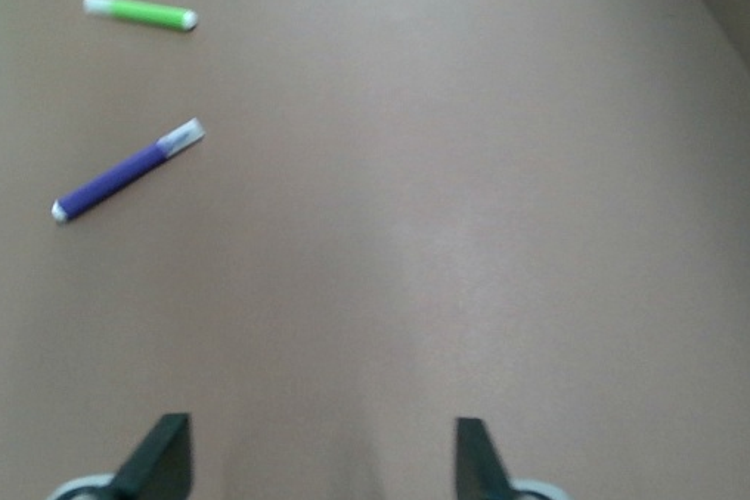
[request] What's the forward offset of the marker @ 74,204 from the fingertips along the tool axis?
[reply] Something like 11.3 in.
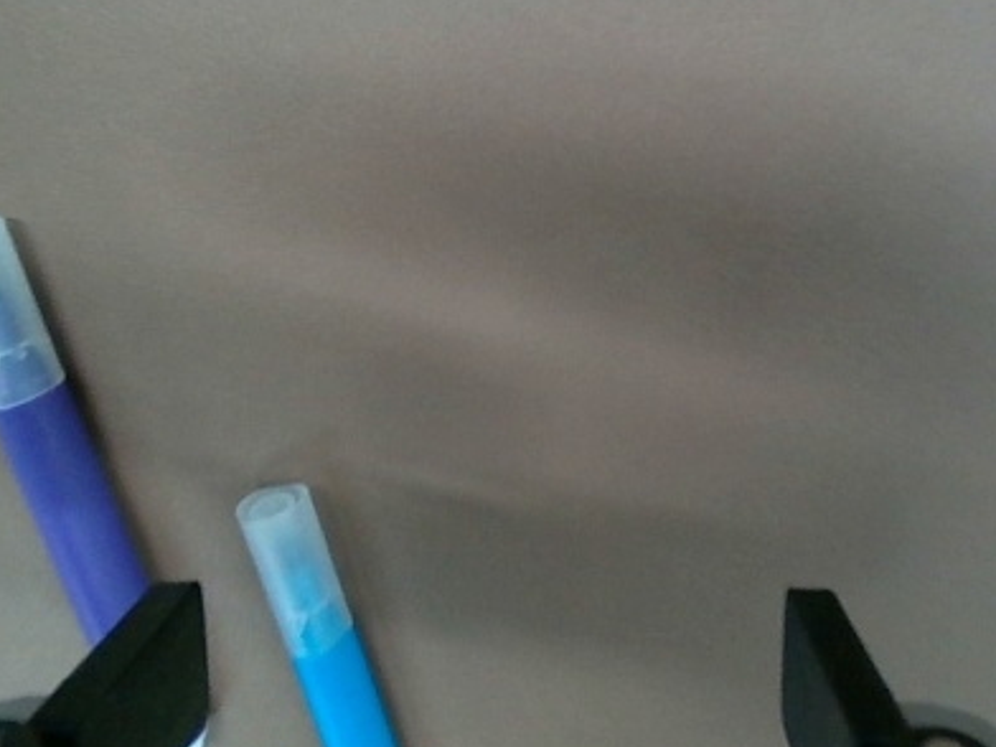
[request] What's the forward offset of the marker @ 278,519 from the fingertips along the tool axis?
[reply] Something like 1.6 in.
